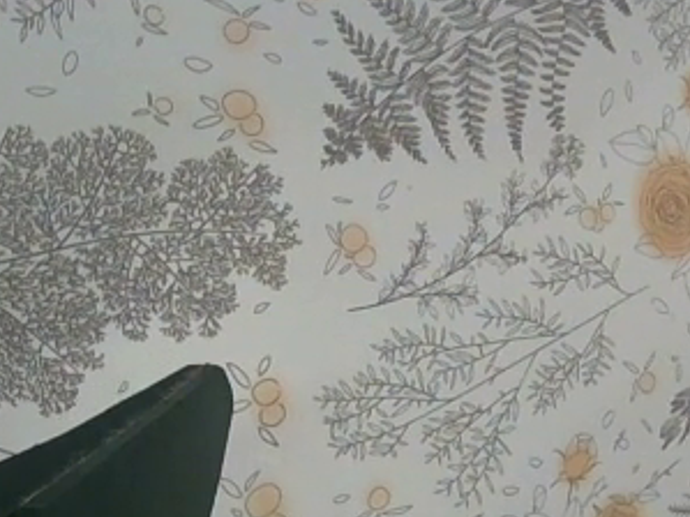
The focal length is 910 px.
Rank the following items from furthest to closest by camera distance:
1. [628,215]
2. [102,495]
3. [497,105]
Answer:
[628,215]
[497,105]
[102,495]

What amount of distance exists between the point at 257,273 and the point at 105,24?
90mm

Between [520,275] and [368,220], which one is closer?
[368,220]

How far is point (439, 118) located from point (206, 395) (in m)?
0.215

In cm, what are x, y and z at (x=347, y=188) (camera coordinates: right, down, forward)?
(0.2, -2.5, 32.1)

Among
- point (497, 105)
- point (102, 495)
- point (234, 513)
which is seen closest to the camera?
point (102, 495)

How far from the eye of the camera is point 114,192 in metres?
0.290

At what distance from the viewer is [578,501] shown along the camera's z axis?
36.1cm

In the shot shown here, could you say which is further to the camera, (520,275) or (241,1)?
(520,275)

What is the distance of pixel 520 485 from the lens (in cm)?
35.0

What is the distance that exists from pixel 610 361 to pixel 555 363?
1.13 inches

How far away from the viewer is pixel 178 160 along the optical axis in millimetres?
298

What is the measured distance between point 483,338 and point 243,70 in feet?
0.431

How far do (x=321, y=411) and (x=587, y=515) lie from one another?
0.129 meters

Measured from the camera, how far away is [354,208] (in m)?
0.322

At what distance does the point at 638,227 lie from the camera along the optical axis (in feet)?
1.229

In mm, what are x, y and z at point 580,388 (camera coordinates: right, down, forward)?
(97, 53, 362)

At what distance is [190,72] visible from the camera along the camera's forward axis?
30.0cm

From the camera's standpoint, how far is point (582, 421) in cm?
36.2

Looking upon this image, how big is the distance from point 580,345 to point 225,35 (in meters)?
0.182

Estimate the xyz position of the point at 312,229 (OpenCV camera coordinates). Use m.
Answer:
(-0.010, -0.010, 0.316)

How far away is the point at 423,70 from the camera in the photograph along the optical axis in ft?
1.096
